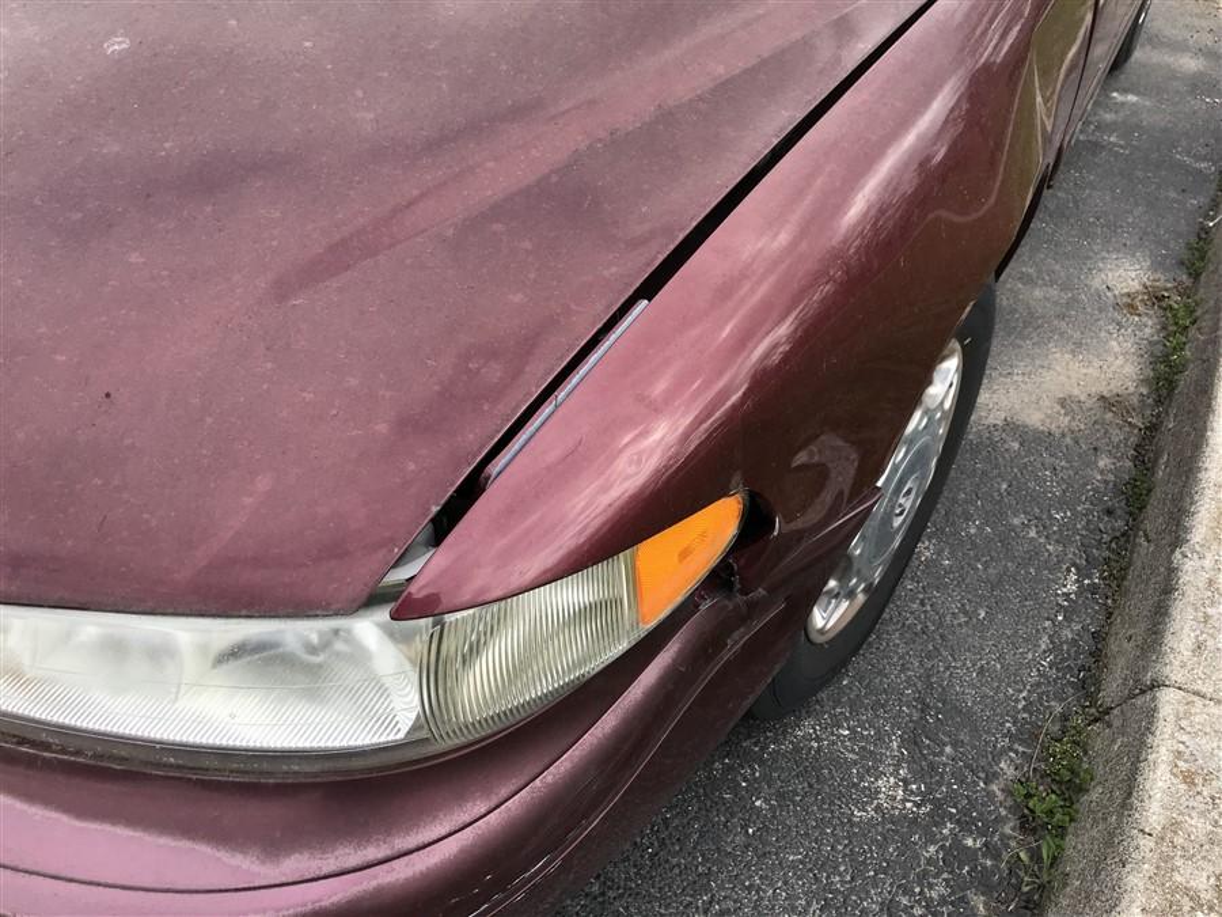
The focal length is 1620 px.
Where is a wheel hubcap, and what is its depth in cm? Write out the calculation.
Pixel: (891, 503)
Edges: (823, 641), (961, 348)
Size in pixels = √((961 − 823)² + (641 − 348)²) = 324 px
True size ≈ 37.8 cm
Depth = focal length × true size ÷ size in pixels = 1620 × 37.8 ÷ 324 = 189.0 cm
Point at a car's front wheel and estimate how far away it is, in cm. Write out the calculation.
Pixel: (890, 520)
Edges: (775, 716), (991, 284)
Size in pixels = √((991 − 775)² + (716 − 284)²) = 483 px
True size ≈ 56.5 cm
Depth = focal length × true size ÷ size in pixels = 1620 × 56.5 ÷ 483 = 189.5 cm
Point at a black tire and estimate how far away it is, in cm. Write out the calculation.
Pixel: (861, 625)
Edges: (784, 715), (995, 299)
Size in pixels = √((995 − 784)² + (715 − 299)²) = 466 px
True size ≈ 54.4 cm
Depth = focal length × true size ÷ size in pixels = 1620 × 54.4 ÷ 466 = 189.1 cm
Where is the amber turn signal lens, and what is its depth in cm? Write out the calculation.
Pixel: (683, 557)
Edges: (637, 617), (740, 495)
Size in pixels = √((740 − 637)² + (617 − 495)²) = 160 px
True size ≈ 14.0 cm
Depth = focal length × true size ÷ size in pixels = 1620 × 14.0 ÷ 160 = 141.8 cm
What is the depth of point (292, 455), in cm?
134.8
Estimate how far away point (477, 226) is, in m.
1.462
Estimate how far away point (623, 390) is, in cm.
137.5
